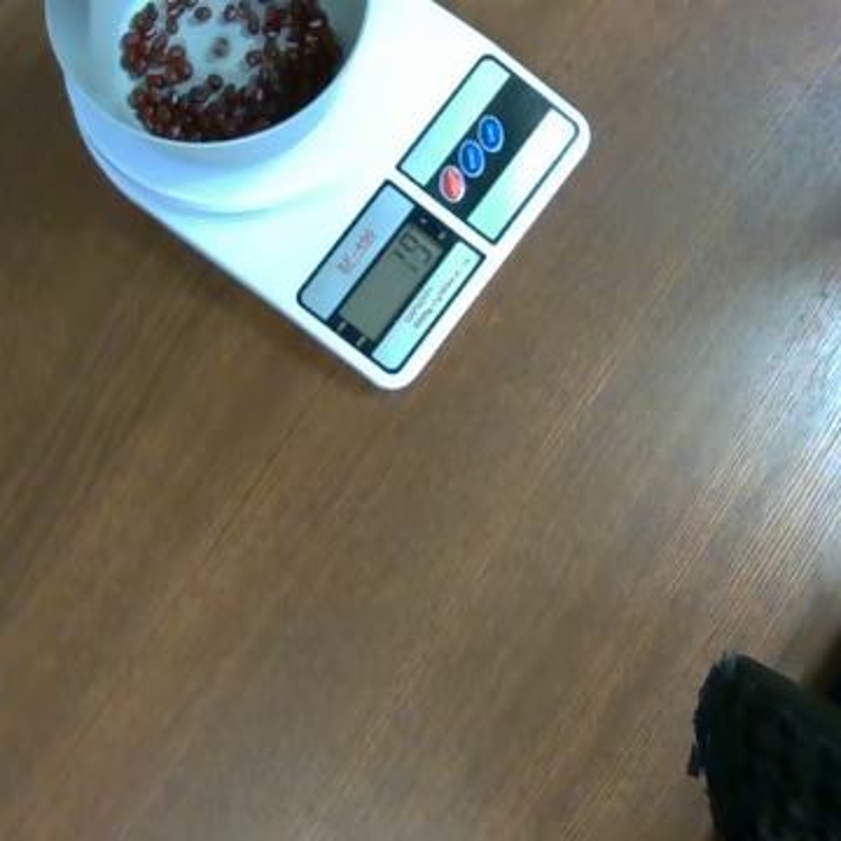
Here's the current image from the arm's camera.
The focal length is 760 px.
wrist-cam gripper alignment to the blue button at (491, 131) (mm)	right: 60, then up: 40
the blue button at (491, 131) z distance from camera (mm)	338
